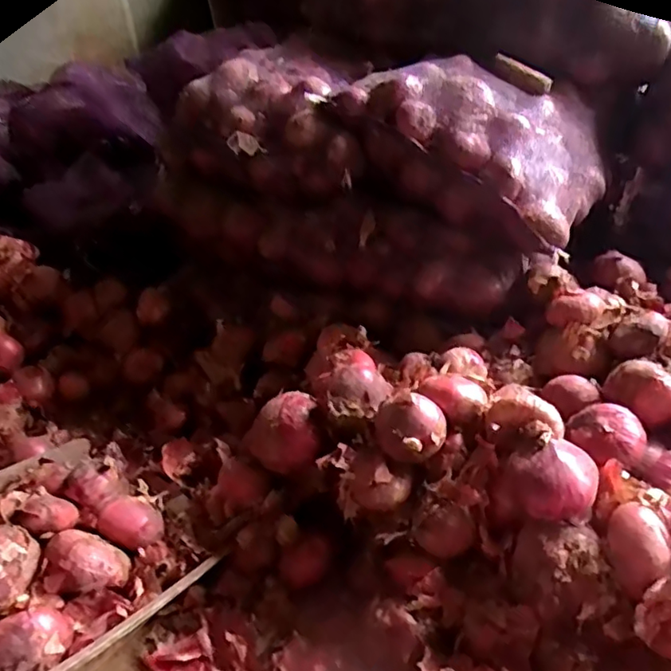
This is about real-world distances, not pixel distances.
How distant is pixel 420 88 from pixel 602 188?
357 millimetres

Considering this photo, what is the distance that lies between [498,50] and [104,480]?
0.978 meters

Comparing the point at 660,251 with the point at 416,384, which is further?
the point at 660,251

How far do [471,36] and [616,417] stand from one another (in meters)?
0.743

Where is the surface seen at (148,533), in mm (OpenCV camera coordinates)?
(-253, 268, 773)

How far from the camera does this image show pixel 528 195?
2.795ft

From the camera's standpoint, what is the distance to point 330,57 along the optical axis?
1.169 meters

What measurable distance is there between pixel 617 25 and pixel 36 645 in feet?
4.012

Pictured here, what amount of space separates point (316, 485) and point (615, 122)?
2.924 feet

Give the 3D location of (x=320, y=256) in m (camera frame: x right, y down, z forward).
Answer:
(-0.026, -0.138, 0.993)

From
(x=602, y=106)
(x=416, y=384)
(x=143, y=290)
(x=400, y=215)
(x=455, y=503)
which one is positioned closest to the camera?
(x=455, y=503)

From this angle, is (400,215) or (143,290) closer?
(400,215)

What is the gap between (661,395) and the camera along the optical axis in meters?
0.700

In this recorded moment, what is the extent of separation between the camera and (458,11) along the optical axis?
3.440 ft

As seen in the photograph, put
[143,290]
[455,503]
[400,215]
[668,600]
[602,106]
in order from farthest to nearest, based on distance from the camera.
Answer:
[143,290] > [602,106] > [400,215] > [455,503] > [668,600]

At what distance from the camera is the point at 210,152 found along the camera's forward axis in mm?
1055

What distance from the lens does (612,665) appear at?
56.9cm

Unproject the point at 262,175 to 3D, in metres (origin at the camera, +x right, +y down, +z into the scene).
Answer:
(-0.128, -0.280, 0.999)

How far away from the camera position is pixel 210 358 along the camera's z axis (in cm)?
106.7

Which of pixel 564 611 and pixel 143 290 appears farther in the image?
pixel 143 290

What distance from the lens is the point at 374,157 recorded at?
0.926m

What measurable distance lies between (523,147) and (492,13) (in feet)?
1.048

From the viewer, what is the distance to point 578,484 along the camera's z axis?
587 mm
